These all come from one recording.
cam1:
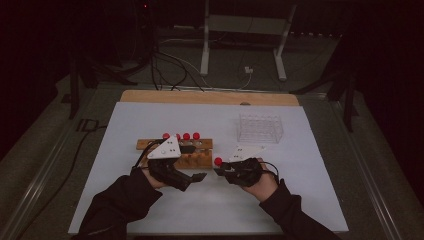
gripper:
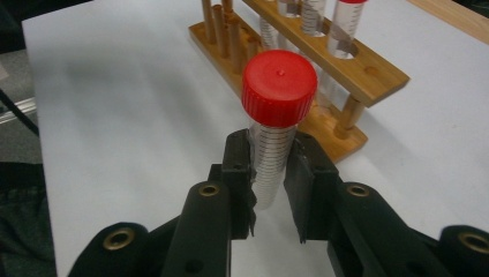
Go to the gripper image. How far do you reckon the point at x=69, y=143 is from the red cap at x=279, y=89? 25.6 centimeters
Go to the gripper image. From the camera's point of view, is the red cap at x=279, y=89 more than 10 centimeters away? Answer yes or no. no
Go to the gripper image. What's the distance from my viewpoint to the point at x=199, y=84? 28.2 centimeters
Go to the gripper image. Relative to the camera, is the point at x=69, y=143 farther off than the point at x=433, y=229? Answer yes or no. yes
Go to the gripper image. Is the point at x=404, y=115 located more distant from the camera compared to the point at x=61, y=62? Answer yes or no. no
